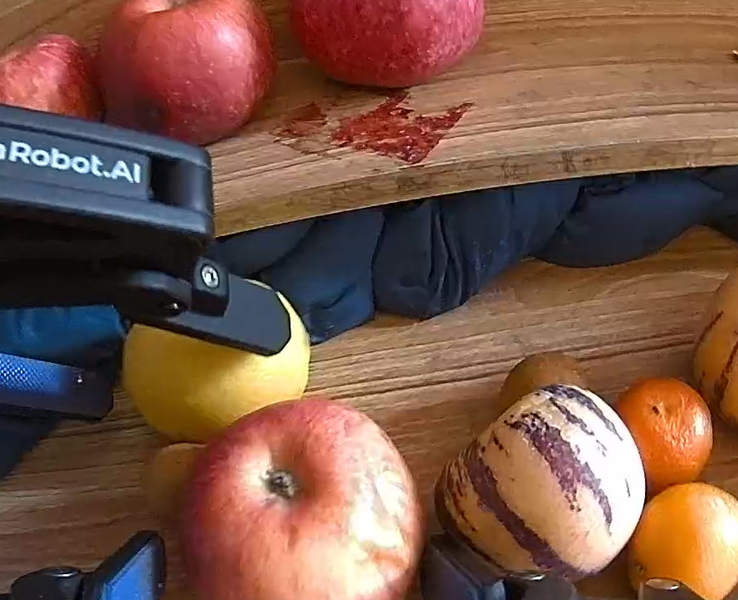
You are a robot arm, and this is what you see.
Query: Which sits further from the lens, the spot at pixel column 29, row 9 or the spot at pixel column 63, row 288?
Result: The spot at pixel column 29, row 9.
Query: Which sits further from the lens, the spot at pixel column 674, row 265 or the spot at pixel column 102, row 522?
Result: The spot at pixel column 674, row 265.
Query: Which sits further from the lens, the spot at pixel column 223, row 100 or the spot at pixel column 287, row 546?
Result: The spot at pixel column 223, row 100.
